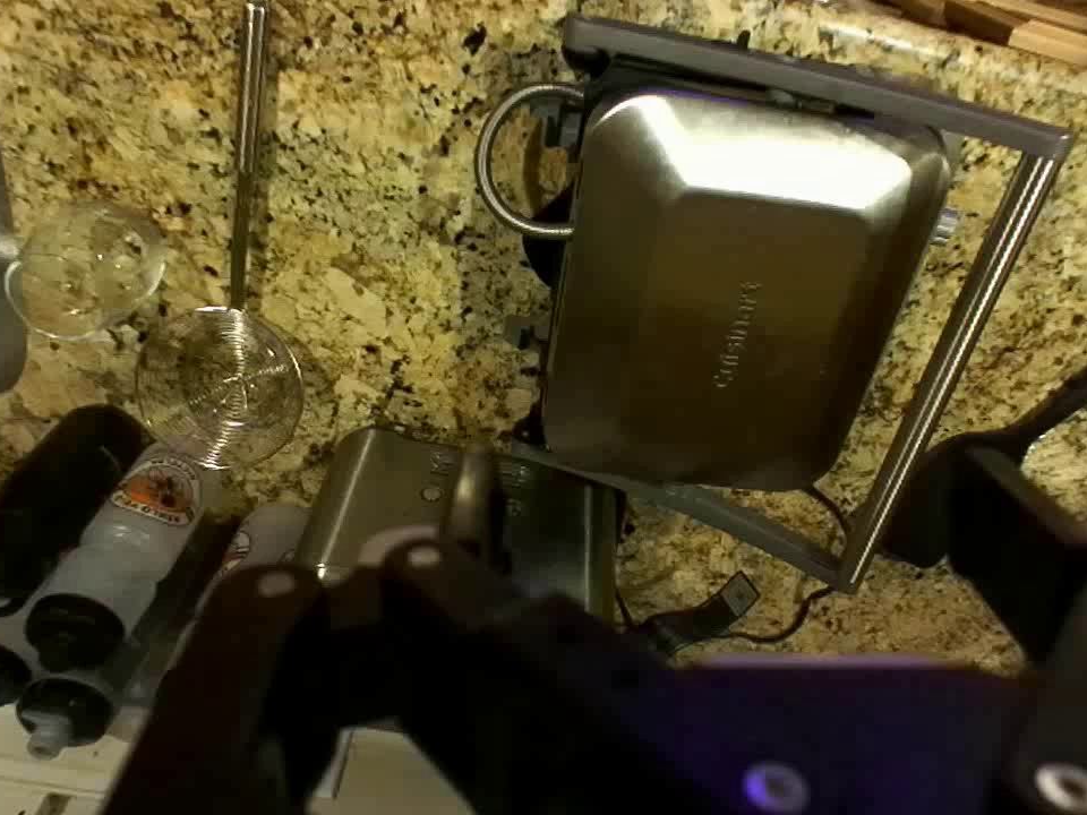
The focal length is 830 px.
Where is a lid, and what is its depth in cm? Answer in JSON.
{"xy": [75, 629], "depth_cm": 61.6}
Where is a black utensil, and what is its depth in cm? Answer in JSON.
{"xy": [915, 541], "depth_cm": 81.2}
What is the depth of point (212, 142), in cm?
63.3
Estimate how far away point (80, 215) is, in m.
0.67
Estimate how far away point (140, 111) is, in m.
0.62
